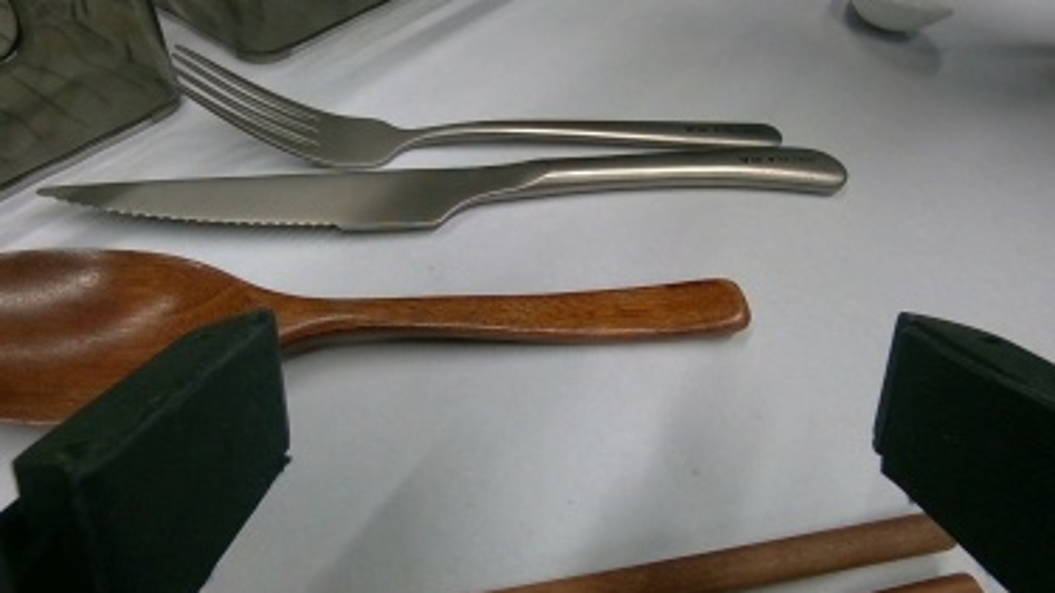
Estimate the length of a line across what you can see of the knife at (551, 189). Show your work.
Actual span: about 21.1 cm
Edge pixels: (126, 213), (845, 174)
Apparent span = sqrt((845 - 126)^2 + (213 - 174)^2) = 720 px
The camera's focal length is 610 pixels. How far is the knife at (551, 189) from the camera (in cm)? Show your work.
Distance from the camera = focal length * actual span / apparent span = 610 * 21.1 / 720 = 17.9 cm
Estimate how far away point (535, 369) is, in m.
0.14
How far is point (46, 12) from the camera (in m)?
0.14
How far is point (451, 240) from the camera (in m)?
0.16
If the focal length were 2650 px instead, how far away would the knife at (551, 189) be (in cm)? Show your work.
Distance from the camera = focal length * actual span / apparent span = 2650 * 21.1 / 720 = 77.7 cm
